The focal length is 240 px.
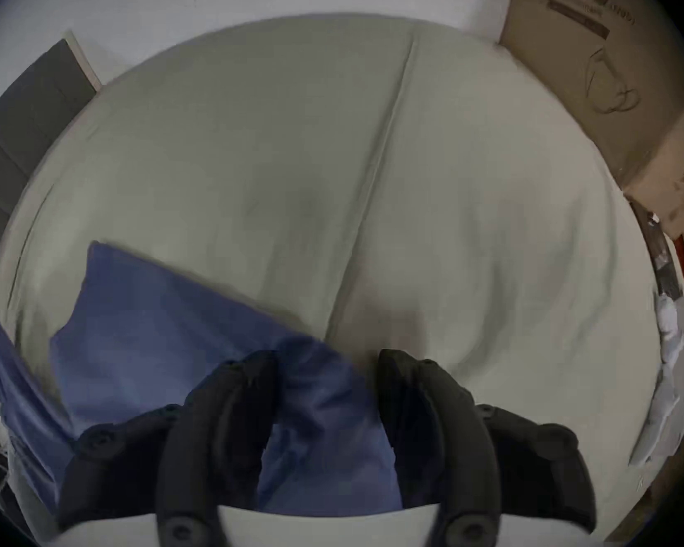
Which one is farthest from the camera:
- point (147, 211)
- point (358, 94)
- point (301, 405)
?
point (358, 94)

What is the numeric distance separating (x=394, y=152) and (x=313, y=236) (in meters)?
0.083

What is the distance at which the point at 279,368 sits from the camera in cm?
10.1

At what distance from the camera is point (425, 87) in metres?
0.179

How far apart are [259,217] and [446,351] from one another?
122 millimetres

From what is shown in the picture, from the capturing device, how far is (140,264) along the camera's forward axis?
110mm

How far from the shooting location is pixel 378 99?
0.167 metres

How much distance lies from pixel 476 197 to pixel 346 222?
89 millimetres

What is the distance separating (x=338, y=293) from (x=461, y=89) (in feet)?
0.845

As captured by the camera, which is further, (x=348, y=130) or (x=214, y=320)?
(x=348, y=130)

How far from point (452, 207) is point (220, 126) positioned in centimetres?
19.4

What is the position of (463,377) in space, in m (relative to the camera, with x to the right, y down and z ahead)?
(0.059, 0.051, 0.098)

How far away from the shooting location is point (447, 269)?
0.380 feet

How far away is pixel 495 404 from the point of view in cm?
9.2

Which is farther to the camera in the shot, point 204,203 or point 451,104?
point 451,104

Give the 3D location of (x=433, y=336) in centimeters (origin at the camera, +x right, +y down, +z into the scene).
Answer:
(4.3, 3.0, 10.5)

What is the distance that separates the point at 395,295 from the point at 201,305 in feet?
0.316

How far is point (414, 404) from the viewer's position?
78 mm

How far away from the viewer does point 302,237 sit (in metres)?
0.121

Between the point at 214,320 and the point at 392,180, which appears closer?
the point at 214,320

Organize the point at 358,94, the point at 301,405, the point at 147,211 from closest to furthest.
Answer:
the point at 301,405
the point at 147,211
the point at 358,94

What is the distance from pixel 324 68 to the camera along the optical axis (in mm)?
190

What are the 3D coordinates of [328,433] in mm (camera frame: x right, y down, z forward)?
(-5, 71, 89)
